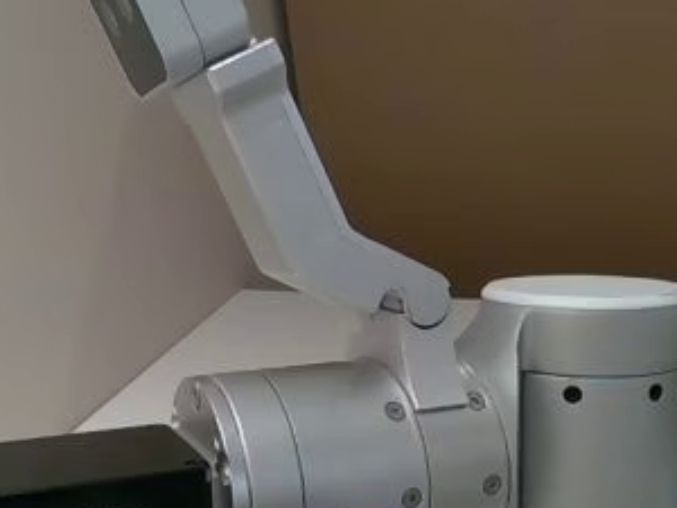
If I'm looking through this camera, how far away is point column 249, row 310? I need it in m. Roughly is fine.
around 0.81 meters

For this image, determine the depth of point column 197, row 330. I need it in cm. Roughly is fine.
around 77 centimeters

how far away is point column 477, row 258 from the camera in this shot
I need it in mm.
around 876 millimeters

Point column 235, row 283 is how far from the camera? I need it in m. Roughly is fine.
around 0.85 meters

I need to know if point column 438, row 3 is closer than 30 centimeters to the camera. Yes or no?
no

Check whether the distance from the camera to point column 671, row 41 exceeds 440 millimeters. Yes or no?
yes

